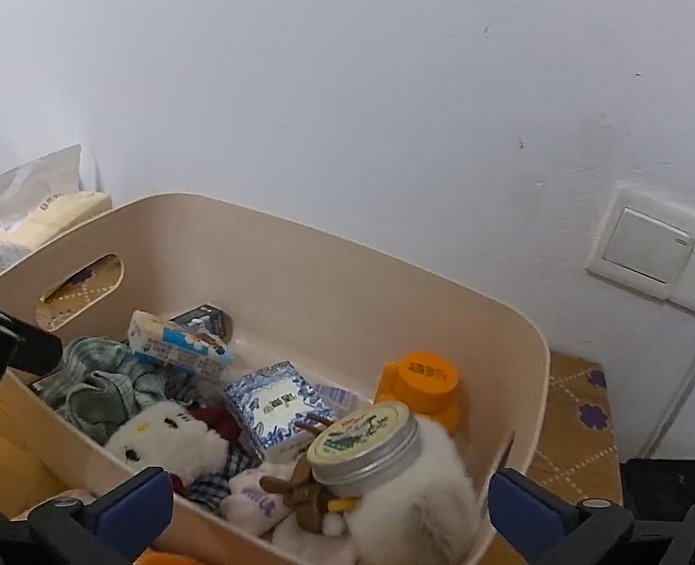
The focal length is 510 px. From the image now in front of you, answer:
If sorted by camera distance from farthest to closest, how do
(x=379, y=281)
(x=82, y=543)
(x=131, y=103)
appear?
(x=131, y=103), (x=379, y=281), (x=82, y=543)

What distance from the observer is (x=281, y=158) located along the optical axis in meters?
0.457

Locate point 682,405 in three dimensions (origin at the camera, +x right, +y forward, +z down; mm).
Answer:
(325, 413, 109)

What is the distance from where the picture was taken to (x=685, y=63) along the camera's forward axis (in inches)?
11.80

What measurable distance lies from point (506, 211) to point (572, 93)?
112 millimetres

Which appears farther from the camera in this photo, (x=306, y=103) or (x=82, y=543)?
(x=306, y=103)

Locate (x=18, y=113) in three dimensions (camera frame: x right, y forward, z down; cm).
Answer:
(-36.1, 46.6, -19.9)

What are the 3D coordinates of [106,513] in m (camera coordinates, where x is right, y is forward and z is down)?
(-0.047, 0.084, 0.043)

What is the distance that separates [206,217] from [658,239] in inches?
13.71

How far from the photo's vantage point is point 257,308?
14.22 inches

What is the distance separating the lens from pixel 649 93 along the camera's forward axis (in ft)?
1.058

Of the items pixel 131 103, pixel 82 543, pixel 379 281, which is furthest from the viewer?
pixel 131 103

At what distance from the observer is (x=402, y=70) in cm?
39.0

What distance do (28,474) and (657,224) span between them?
19.48 inches

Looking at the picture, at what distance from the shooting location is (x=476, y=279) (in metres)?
0.439

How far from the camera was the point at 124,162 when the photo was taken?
47.9 centimetres

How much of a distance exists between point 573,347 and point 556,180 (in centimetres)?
15.3

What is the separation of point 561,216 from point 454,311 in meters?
0.161

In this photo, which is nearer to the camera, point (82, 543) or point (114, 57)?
point (82, 543)

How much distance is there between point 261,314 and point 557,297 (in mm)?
249

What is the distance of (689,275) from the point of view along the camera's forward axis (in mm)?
359

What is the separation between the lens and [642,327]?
1.308 ft

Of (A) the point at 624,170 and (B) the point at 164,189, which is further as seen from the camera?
(B) the point at 164,189
